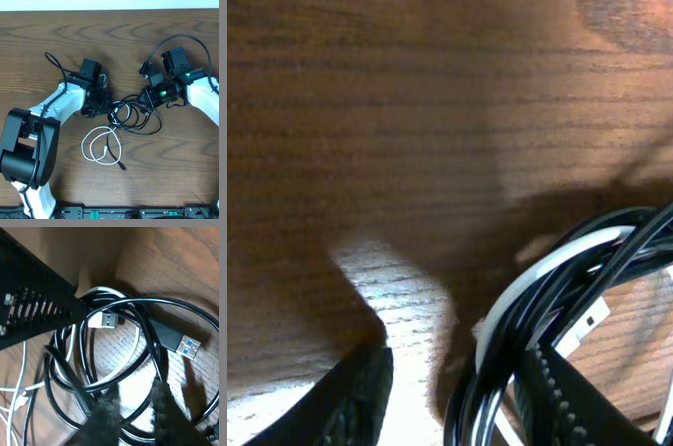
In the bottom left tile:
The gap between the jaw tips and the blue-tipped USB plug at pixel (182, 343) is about 6.1 centimetres.
